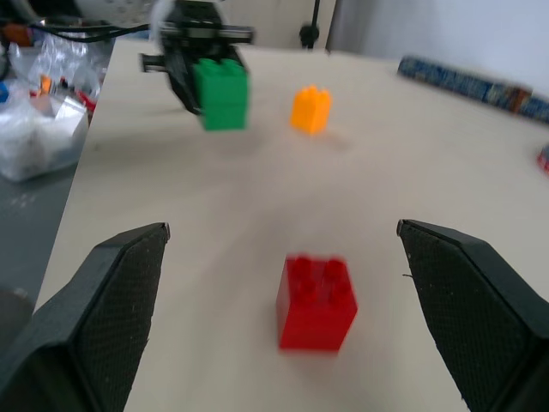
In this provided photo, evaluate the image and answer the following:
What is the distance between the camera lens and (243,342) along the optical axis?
0.161 metres

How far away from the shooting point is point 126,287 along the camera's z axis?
0.072 m

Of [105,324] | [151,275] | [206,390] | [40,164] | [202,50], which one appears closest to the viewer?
[105,324]

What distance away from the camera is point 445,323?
78mm

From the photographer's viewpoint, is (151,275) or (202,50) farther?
(202,50)

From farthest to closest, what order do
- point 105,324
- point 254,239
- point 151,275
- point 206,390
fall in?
point 254,239 → point 206,390 → point 151,275 → point 105,324

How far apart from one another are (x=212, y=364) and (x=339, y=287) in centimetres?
6.6

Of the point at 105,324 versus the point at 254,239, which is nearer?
the point at 105,324

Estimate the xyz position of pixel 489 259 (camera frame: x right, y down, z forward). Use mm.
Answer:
(47, 12, 72)

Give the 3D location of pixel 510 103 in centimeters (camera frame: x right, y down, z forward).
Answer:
(41.0, -17.0, 56.6)

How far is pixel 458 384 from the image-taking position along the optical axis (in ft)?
0.238

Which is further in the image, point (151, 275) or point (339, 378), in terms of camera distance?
point (339, 378)

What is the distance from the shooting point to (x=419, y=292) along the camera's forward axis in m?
0.093

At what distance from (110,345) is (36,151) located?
4.076 ft

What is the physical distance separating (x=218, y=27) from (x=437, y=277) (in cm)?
25.6

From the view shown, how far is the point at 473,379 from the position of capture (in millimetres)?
68

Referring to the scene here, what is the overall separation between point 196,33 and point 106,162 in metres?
0.127

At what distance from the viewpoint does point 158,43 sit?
0.265 m

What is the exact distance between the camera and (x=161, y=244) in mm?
99

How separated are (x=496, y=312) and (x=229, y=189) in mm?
217

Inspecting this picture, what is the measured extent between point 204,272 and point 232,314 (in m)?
0.033

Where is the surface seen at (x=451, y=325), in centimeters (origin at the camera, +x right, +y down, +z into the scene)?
(4.1, 2.7, 7.5)

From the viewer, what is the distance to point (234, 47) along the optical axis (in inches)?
11.37
